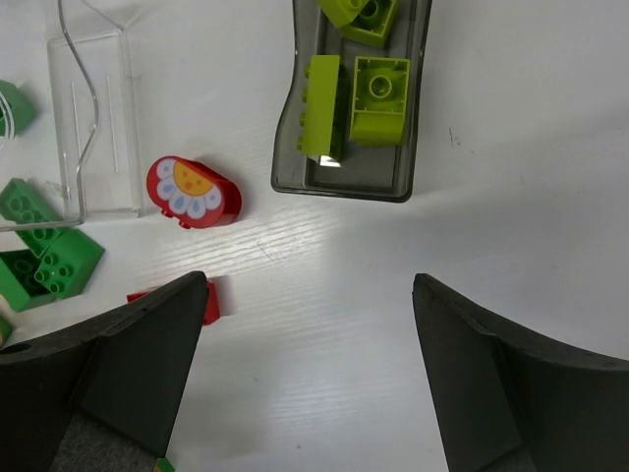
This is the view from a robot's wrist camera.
Depth comparison between the point at x=558, y=112 and the point at x=445, y=428: which is farther?
point at x=558, y=112
10 cm — is the point at x=614, y=116 closer than that to the camera? Yes or no?
No
Does the point at x=429, y=452 or the point at x=394, y=136 sit farther from the camera?
point at x=429, y=452
What's the distance from my viewpoint to the point at x=543, y=327? Give it in centimeters. Just the number.
26.3
Compute the depth of the point at x=518, y=55 in camera coordinates. Give it in centimeters. Just the number.
25.6
What is the distance between the point at x=445, y=428 and the point at x=558, y=112, measured point to point? Give it in centimeters. Just the number.
23.2
